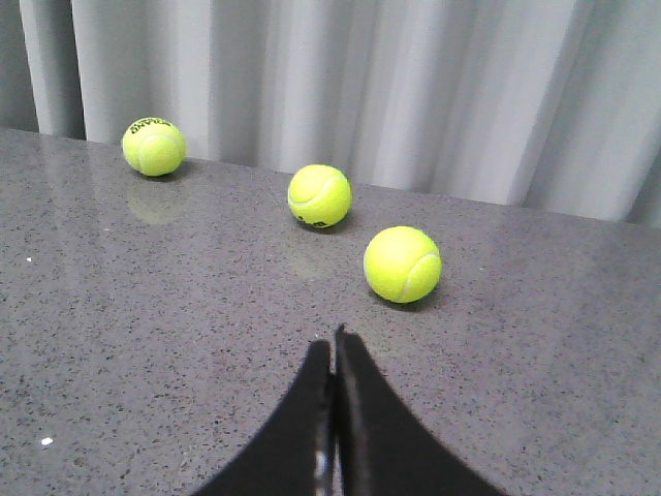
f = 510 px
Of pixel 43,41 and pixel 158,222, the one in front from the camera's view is pixel 158,222.
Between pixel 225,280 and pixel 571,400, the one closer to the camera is pixel 571,400.
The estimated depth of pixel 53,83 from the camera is 25.6 inches.
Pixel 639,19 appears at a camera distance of 22.5 inches.
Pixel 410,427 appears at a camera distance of 3.0 inches.
